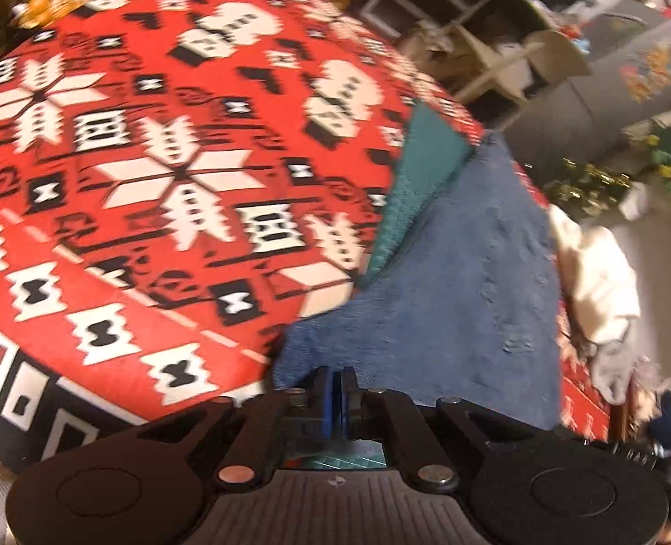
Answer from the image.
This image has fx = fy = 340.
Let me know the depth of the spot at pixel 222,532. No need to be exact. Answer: 0.04 meters
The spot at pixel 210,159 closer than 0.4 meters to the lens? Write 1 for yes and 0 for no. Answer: 1
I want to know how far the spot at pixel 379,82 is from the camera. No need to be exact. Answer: 0.33 meters
